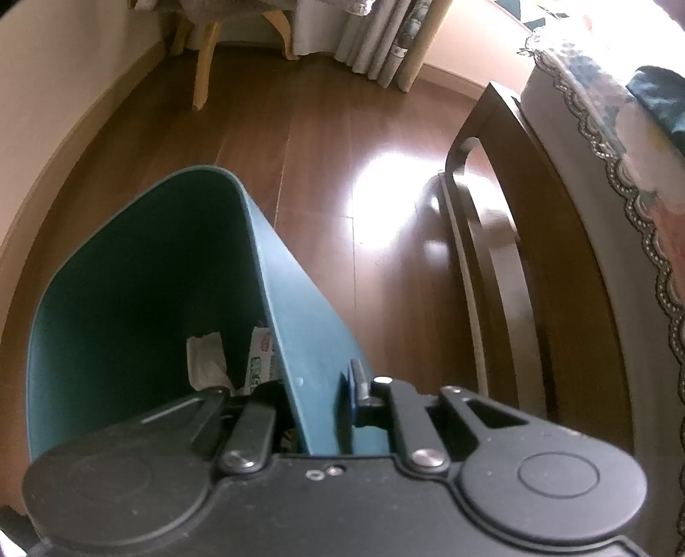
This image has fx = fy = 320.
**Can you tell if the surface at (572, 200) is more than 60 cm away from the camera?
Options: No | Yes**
No

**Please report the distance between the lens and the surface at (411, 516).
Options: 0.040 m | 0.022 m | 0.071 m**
0.040 m

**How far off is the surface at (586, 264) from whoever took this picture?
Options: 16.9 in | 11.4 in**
11.4 in

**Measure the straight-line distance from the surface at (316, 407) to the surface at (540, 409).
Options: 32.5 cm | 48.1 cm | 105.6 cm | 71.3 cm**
48.1 cm

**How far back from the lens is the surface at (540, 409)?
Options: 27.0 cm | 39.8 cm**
39.8 cm

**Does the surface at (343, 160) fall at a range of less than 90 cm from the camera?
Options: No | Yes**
Yes

